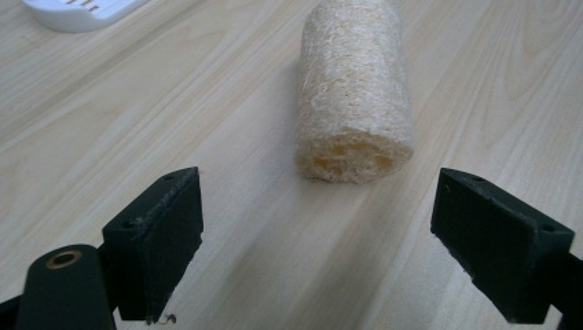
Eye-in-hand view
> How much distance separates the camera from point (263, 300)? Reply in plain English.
In camera coordinates, point (263, 300) has a depth of 4.6in.
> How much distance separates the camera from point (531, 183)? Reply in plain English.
In camera coordinates, point (531, 183) has a depth of 5.6in.
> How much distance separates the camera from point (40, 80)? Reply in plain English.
In camera coordinates, point (40, 80) has a depth of 6.7in.
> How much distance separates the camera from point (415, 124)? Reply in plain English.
In camera coordinates, point (415, 124) has a depth of 6.2in.
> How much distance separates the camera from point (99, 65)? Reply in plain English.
In camera coordinates, point (99, 65) has a depth of 7.0in.
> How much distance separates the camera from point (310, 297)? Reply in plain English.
In camera coordinates, point (310, 297) has a depth of 4.7in.
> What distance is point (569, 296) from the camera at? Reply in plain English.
In this image, the depth of point (569, 296) is roughly 2.4in.
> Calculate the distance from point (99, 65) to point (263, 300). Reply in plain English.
The estimated distance from point (263, 300) to point (99, 65) is 6.5in.
